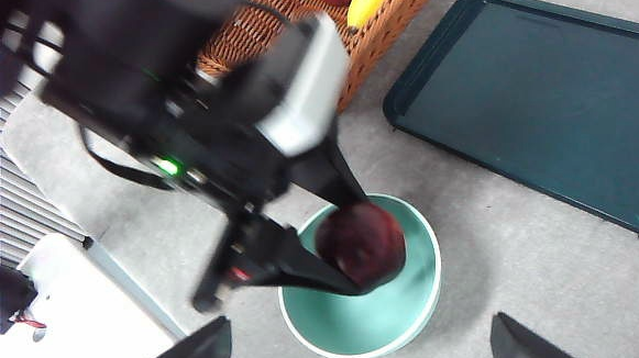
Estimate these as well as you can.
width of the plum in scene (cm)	5.2
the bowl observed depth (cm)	38.3
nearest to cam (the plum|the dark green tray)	plum
